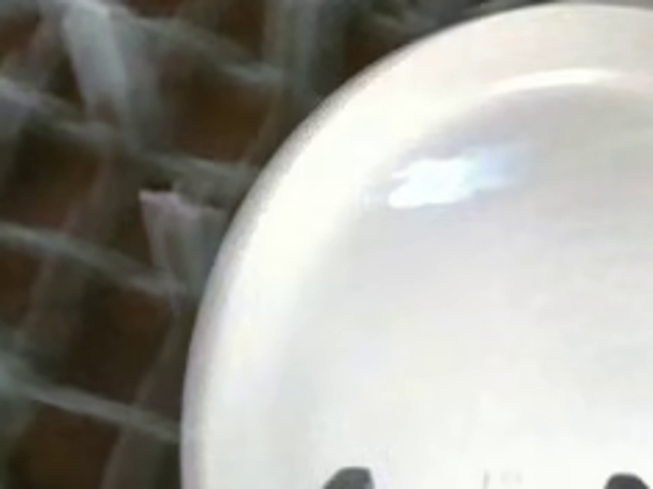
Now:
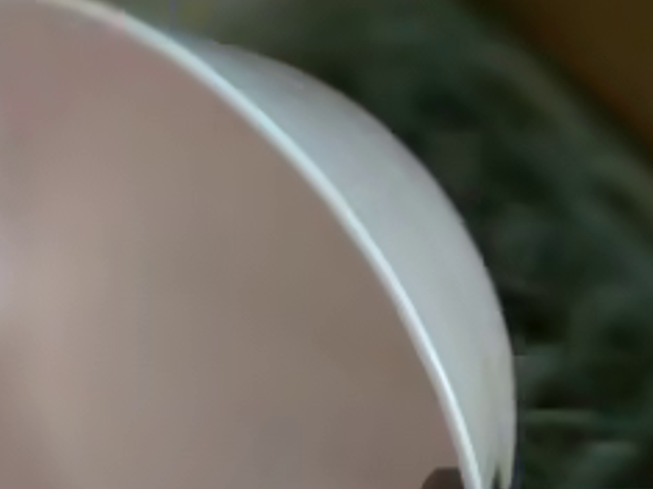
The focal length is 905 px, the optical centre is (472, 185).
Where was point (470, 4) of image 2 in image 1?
out of view
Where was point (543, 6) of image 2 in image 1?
out of view
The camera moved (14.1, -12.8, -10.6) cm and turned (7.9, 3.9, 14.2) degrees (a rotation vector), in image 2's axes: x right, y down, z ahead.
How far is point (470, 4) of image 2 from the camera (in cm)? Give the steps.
Same point in image 1: out of view, so can't triangulate
Depth by eye: about 50.6 cm
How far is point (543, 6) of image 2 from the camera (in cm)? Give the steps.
Same point in image 1: out of view, so can't triangulate
Depth by eye: about 47.4 cm
